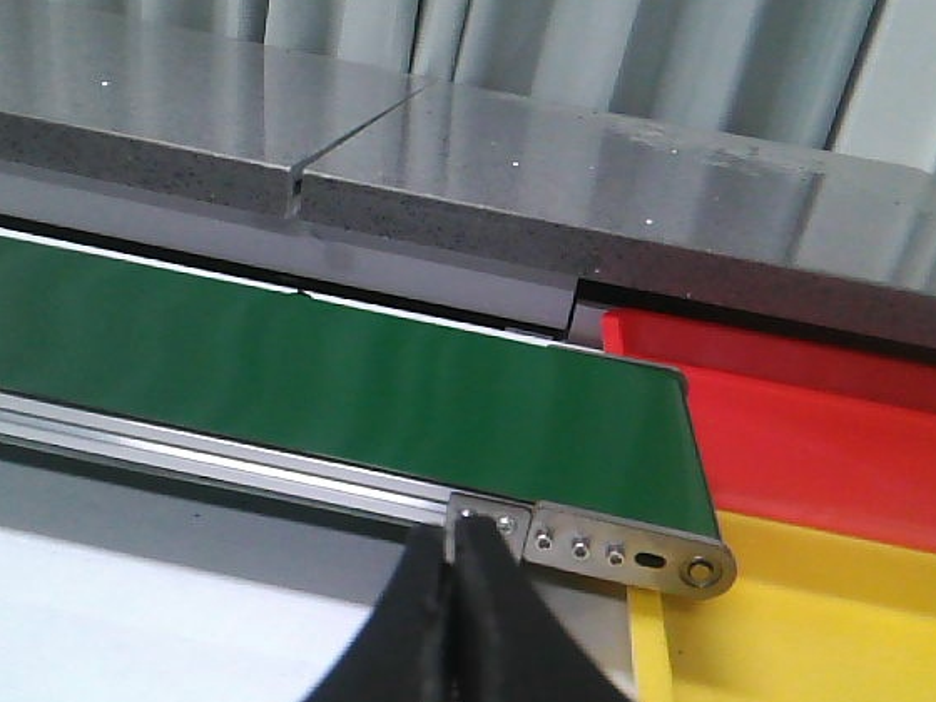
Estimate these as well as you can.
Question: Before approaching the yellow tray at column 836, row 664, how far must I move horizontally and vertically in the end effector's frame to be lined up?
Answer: 6.6in to the right and 7.2in down

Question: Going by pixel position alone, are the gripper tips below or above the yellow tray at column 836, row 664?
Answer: above

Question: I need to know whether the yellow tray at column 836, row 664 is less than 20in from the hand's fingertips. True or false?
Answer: true

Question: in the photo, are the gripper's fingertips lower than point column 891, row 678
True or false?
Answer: false

